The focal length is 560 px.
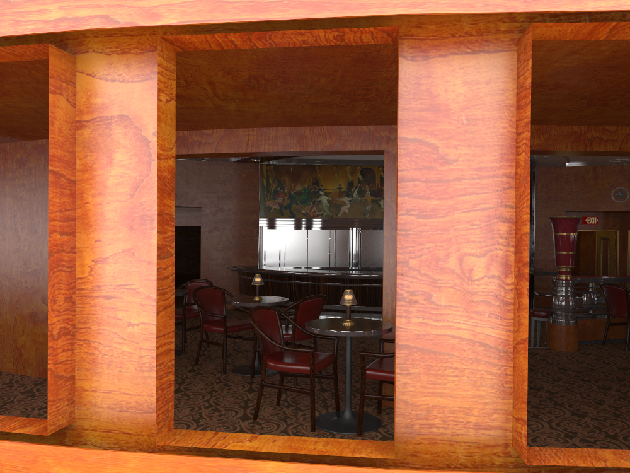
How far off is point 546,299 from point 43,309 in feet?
39.5

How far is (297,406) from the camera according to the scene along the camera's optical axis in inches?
175

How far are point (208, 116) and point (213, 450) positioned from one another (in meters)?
2.73

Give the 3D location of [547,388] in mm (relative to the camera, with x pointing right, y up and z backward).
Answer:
(2098, -1375, -5030)

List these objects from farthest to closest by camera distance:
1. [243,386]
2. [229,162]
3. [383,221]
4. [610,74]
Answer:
[229,162] → [243,386] → [383,221] → [610,74]

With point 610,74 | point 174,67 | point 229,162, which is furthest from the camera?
point 229,162

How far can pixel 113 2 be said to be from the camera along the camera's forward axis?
76.3 inches

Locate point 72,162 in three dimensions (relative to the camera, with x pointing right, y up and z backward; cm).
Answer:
(-95, 29, -218)

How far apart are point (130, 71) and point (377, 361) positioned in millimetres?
2708

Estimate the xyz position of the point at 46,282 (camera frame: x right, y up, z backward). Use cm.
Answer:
(-253, -43, -526)

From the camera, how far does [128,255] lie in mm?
2163

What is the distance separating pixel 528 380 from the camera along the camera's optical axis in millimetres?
5318

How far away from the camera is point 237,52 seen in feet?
8.99

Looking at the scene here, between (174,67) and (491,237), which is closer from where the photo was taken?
(491,237)

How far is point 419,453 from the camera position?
2.01 m

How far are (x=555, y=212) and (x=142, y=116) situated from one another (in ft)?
44.4

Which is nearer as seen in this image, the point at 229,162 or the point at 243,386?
the point at 243,386

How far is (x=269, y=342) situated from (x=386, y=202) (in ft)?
4.74

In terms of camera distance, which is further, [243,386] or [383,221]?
[243,386]

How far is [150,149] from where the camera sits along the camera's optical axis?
7.04ft

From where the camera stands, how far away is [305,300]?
5.09m

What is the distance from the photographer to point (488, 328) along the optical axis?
6.51 ft

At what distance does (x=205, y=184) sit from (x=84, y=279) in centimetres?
1151
